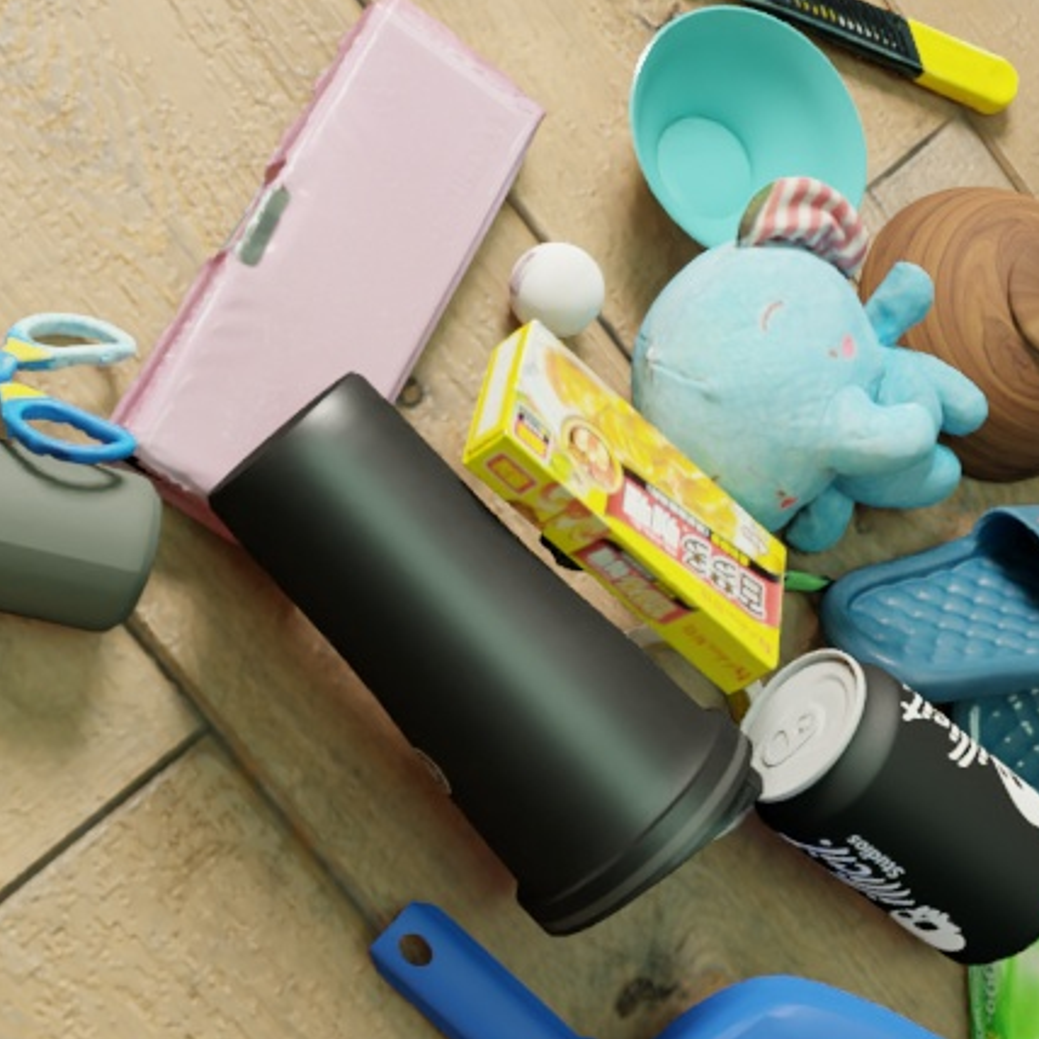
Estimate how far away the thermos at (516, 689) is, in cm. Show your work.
Opposite edges: (309, 404), (677, 871)
Physical size parallel to the image plane ≈ 22.2 cm
Apparent size = √((677 - 309)² + (871 - 404)²) = 595 px
Focal length ≈ 2230 px
Depth = focal length × physical size / apparent size = 2230 × 22.2 / 595 = 83.2 cm
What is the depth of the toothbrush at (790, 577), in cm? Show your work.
Opposite edges: (547, 552), (827, 588)
Physical size parallel to the image plane ≈ 11.8 cm
Apparent size = √((827 - 547)² + (588 - 552)²) = 282 px
Depth = focal length × physical size / apparent size = 2230 × 11.8 / 282 = 93.3 cm
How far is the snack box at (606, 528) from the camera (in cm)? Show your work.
Opposite edges: (484, 383), (780, 653)
Physical size parallel to the image plane ≈ 15.7 cm
Apparent size = √((780 - 484)² + (653 - 383)²) = 401 px
Depth = focal length × physical size / apparent size = 2230 × 15.7 / 401 = 87.3 cm
